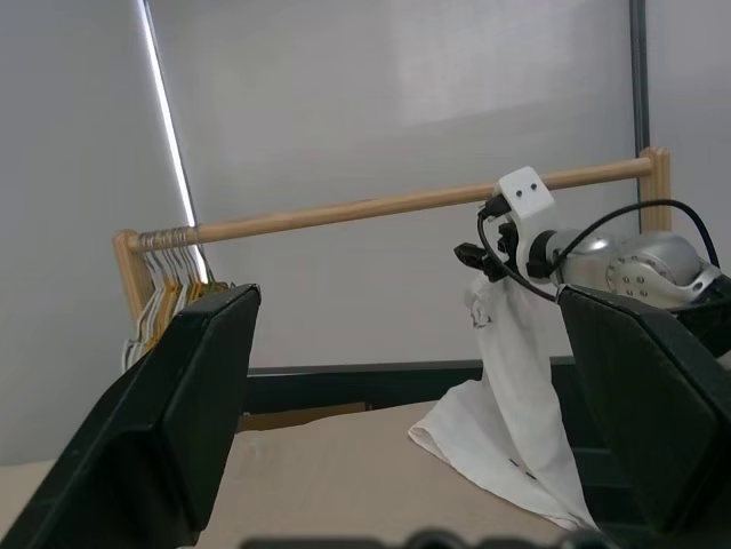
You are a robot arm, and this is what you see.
Is the long white drape seen at (514, 400) farther from the camera than the spot at (657, 243)? Return a boolean. Answer: true
Camera-to-spot at (633, 343) range? I need it in meters. Reply in plain English. Answer: From where the picture was taken, the spot at (633, 343) is about 0.076 m away.
The spot at (499, 254) is how far from the camera? I need it in meters. Reply in plain English. Answer: In this image, the depth of the spot at (499, 254) is roughly 0.484 m.
Is the spot at (536, 370) or the spot at (173, 287) the nearer one? Reply in plain English. Answer: Of the spot at (173, 287) and the spot at (536, 370), the one nearer the lens is the spot at (536, 370).
depth from camera for the spot at (576, 253)
I need it in meters. Reply in plain English. Answer: Relative to the camera, the spot at (576, 253) sits at a depth of 0.368 m.
Depth to the spot at (548, 221), please. I need it in meters. Reply in plain English. Answer: The depth at the spot at (548, 221) is 0.410 m.
